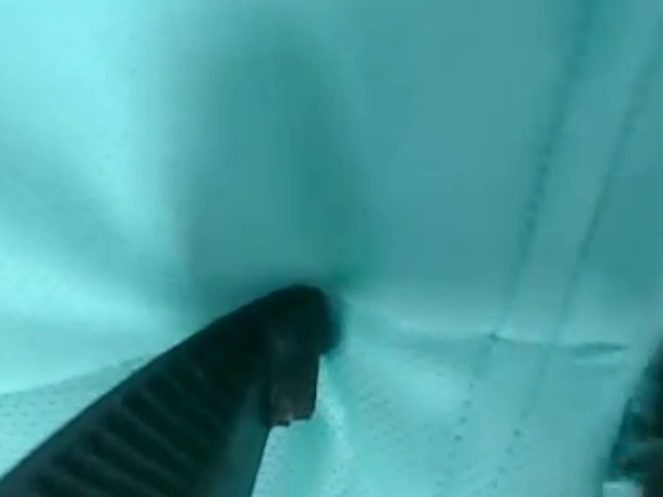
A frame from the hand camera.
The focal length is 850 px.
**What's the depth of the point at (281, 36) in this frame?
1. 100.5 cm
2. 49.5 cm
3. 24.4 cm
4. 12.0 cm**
4.

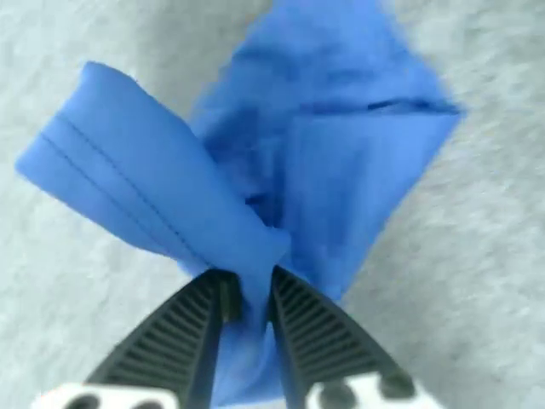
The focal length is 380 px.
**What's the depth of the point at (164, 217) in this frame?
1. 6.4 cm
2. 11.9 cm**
2.

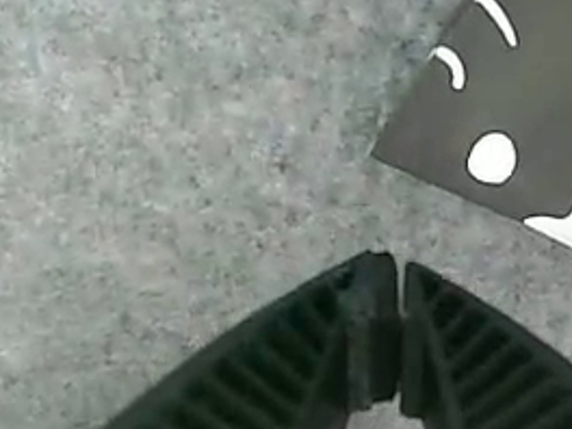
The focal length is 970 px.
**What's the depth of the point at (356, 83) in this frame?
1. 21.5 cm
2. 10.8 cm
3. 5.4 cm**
1.

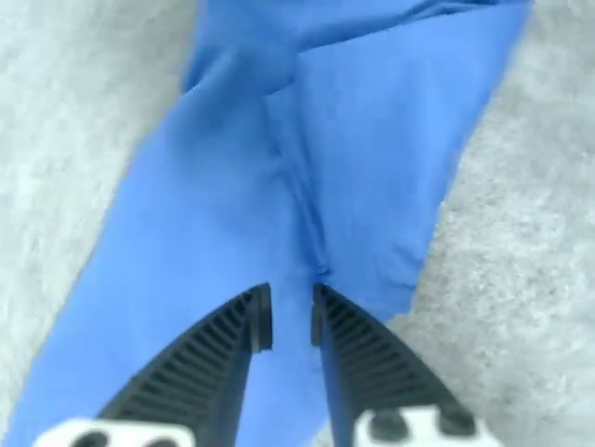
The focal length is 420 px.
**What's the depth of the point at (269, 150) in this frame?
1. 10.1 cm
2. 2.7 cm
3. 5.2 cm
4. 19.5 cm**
4.

